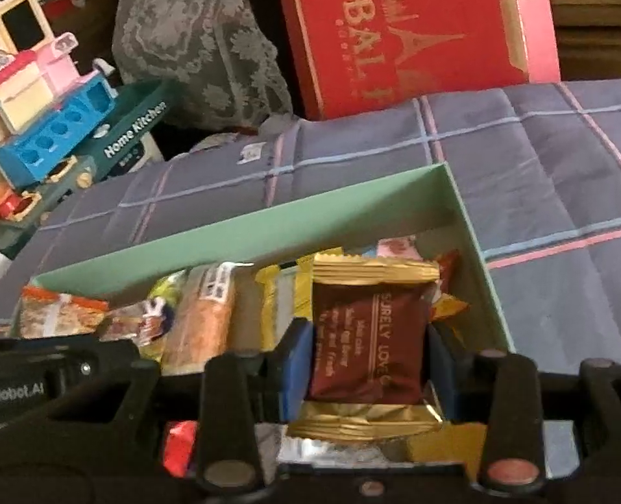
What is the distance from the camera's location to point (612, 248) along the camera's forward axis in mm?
280

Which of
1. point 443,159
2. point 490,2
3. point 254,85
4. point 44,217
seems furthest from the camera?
point 254,85

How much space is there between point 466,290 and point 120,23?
118.1 centimetres

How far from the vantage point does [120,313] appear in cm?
39.5

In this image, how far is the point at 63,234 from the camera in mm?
569

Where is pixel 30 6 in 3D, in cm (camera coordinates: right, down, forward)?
(-64.8, -52.1, 84.3)

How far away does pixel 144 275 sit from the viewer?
0.392 m

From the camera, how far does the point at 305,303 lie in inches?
12.43

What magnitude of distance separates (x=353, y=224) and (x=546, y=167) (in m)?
0.170

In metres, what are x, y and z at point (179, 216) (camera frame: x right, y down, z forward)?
(-0.139, -0.036, 0.495)

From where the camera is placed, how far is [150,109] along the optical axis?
0.976m

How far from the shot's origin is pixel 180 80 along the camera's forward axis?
3.461 feet

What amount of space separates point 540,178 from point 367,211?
14.6cm

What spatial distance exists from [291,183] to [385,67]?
22.2 centimetres

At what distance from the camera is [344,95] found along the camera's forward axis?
606mm

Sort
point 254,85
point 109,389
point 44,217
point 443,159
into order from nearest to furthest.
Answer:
1. point 109,389
2. point 443,159
3. point 44,217
4. point 254,85

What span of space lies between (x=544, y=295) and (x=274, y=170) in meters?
0.301

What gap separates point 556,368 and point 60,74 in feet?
3.499

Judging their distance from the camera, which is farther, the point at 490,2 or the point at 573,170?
the point at 490,2

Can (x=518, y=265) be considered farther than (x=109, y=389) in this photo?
Yes

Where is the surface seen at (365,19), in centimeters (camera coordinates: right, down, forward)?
(6.4, -28.9, 54.9)

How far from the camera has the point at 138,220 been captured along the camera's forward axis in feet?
1.696

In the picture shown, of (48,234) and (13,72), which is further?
(13,72)
